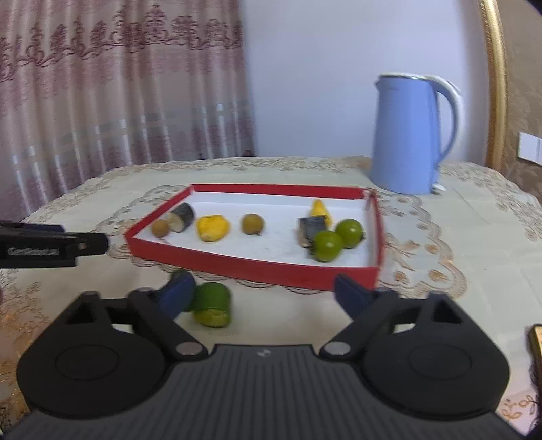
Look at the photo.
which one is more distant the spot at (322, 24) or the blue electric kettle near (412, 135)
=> That's the spot at (322, 24).
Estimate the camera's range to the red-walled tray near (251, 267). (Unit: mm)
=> Depth: 249 mm.
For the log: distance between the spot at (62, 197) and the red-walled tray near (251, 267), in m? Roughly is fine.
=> Best guess: 0.74 m.
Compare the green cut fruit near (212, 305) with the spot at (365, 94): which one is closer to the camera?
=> the green cut fruit near (212, 305)
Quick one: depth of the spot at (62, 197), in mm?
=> About 618 mm from the camera.
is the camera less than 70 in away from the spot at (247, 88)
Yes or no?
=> Yes
